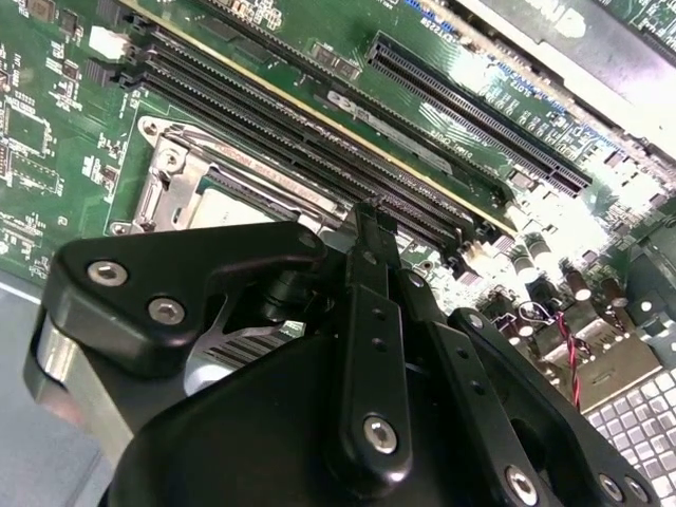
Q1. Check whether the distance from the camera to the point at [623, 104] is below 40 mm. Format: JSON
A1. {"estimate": false}

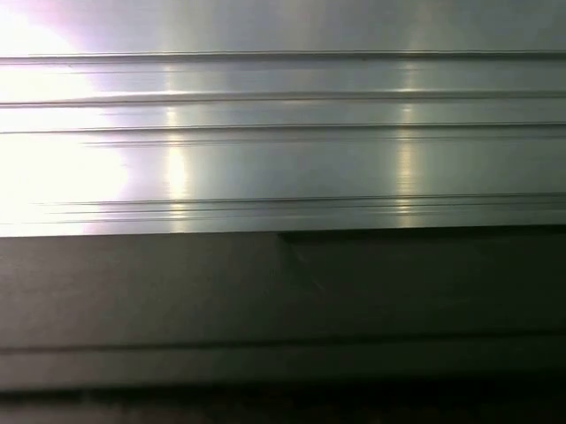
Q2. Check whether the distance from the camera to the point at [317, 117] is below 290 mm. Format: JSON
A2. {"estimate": true}

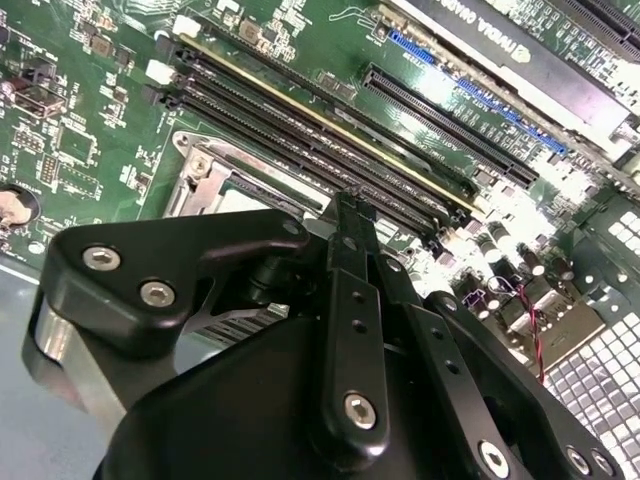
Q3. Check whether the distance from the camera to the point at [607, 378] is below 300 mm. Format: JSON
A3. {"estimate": true}

